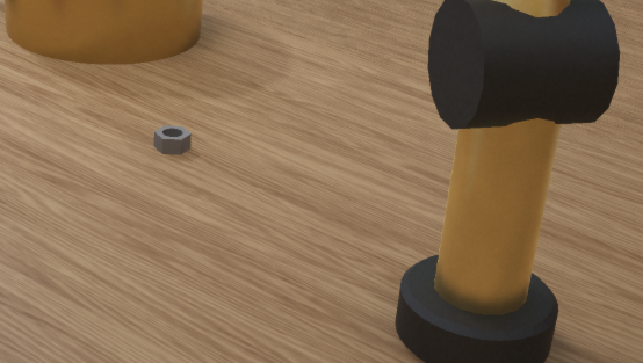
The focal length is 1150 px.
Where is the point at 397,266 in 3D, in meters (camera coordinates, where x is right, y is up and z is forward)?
(0.052, -0.058, 0.793)

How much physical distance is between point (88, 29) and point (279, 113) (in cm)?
20.1

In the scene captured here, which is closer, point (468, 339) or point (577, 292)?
point (468, 339)

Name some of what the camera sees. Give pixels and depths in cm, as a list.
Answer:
- nut (172,139): 90.9 cm

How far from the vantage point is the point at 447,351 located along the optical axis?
0.678m

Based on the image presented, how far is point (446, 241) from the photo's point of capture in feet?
2.245

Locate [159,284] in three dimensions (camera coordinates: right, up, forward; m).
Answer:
(-0.105, -0.067, 0.744)

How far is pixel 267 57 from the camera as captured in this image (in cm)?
112.9

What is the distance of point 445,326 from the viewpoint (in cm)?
67.3

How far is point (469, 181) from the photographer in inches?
25.78

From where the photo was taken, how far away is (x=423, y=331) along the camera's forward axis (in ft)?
2.244

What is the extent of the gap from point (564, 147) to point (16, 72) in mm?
493

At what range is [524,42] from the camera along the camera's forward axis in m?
0.603

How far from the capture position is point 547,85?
2.000 feet

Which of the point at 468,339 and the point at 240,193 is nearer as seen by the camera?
the point at 468,339

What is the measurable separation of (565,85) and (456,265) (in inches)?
5.12

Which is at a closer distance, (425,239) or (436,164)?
(425,239)

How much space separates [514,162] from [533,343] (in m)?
0.114
